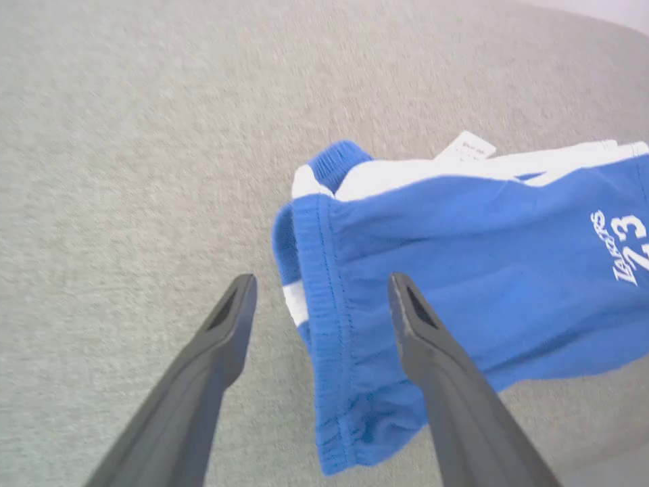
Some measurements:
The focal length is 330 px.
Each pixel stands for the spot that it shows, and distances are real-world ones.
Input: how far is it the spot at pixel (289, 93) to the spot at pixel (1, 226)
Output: 18.2 cm
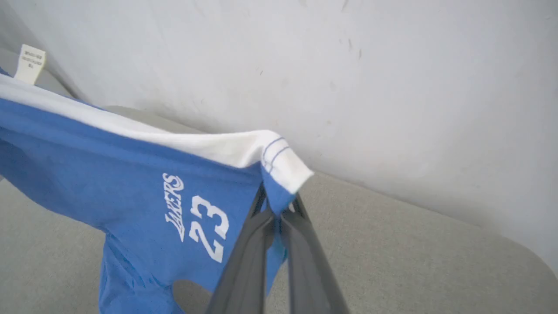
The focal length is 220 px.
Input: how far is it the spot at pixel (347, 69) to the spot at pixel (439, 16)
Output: 13.1 cm
